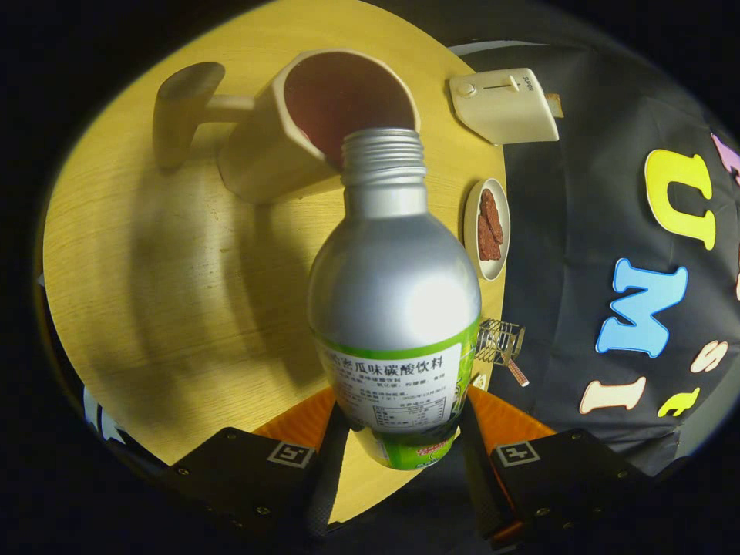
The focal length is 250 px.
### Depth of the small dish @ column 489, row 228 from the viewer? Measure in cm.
42.4 centimetres

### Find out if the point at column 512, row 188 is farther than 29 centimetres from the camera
yes

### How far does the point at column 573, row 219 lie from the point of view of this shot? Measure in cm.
49.0 centimetres

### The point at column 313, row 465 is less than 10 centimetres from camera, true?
yes

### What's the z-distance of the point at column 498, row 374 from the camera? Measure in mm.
704 millimetres

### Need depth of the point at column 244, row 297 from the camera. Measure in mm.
185 millimetres

